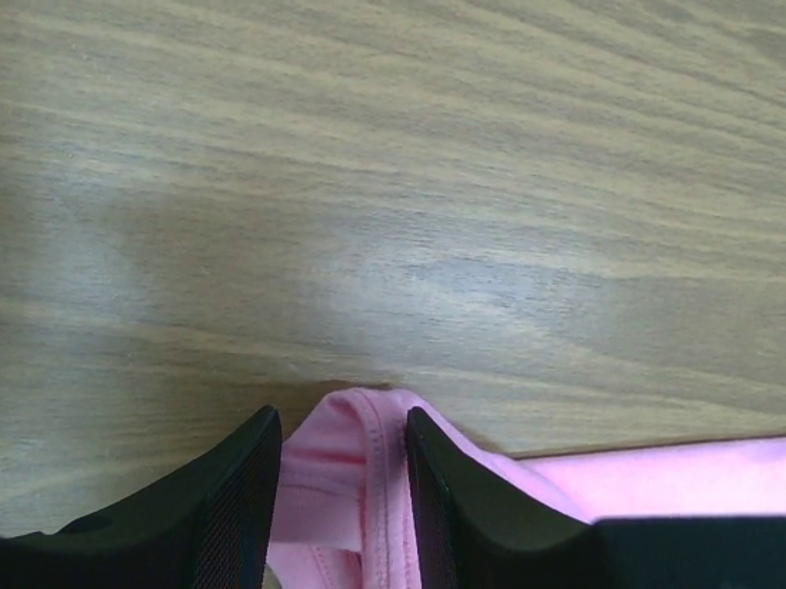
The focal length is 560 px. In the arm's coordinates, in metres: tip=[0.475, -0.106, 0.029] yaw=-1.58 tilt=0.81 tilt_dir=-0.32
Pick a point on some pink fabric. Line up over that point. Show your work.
Pink fabric: at (342, 551)
Spot straight below the gripper: (340, 410)
Error right in the image ≈ 0.001 m
Error up in the image ≈ -0.043 m
Image right, in the arm's axes = (cos(yaw), sin(yaw)) = (cos(-1.58), sin(-1.58)) = (-0.009, -1.000)
Image up, in the arm's axes = (-sin(yaw), cos(yaw)) = (1.000, -0.009)
Move = error right × image right + error up × image up = 0.001 × (-0.009, -1.000) + (-0.043) × (1.000, -0.009) = (-0.043, -0.001) m
New position = tip + move = (0.475, -0.106) + (-0.043, -0.001) = (0.432, -0.107) m
Distance to move = √((-0.043)² + (-0.001)²) = 0.043 m
Already lined up (within 0.02 m)? 0.043 ≥ 0.02, so no
